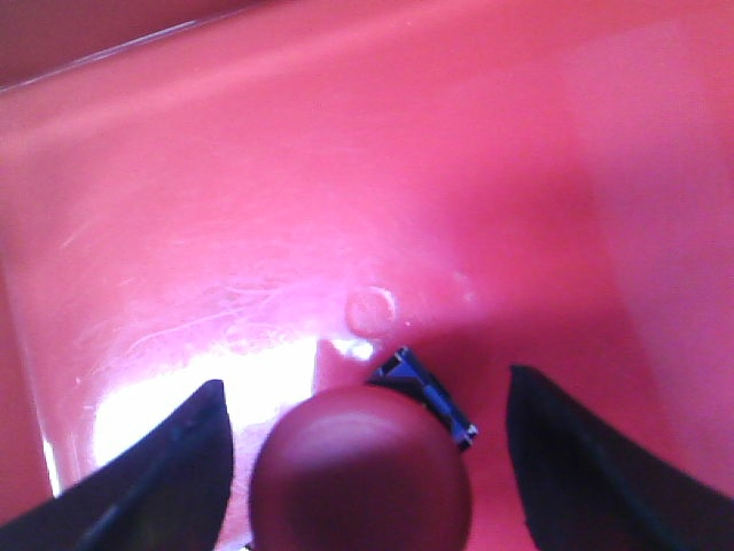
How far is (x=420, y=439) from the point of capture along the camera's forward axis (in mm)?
92

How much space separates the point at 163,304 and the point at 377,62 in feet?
0.34

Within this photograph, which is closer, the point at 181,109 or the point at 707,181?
the point at 707,181

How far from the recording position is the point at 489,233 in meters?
0.17

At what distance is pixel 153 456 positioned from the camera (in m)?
0.08

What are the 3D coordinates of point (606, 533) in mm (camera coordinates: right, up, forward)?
(31, -35, 73)

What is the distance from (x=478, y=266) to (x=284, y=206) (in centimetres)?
6.3

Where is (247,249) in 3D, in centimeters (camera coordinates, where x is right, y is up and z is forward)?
(-3.7, 0.4, 17.9)

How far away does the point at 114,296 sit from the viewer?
7.20 inches

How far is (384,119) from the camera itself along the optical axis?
0.18 metres

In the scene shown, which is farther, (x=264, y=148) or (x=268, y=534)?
(x=264, y=148)

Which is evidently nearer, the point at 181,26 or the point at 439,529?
the point at 439,529

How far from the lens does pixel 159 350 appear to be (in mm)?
179

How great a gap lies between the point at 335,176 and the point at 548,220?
6.6cm

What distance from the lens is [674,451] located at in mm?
159

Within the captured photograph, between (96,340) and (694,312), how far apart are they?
0.592ft

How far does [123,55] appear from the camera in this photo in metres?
0.19

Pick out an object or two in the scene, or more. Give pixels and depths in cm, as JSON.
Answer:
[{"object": "red tray", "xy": [345, 172], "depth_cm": 17.8}, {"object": "red button", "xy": [361, 465], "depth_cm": 9.2}]
